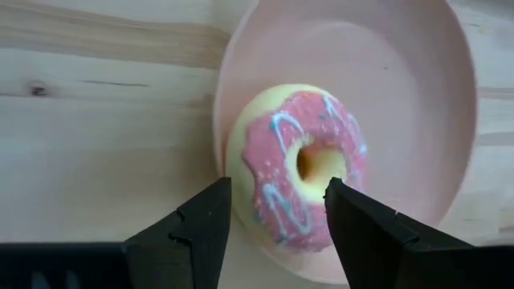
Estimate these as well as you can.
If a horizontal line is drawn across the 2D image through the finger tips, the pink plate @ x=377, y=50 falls above it.
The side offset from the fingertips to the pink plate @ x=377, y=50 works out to 7 cm right.
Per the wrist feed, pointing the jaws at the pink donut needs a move up.
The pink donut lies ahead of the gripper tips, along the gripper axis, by 3 cm.
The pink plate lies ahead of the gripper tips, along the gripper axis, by 10 cm.
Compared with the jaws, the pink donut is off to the right.
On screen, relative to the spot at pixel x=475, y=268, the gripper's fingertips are higher.
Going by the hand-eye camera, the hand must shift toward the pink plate up.
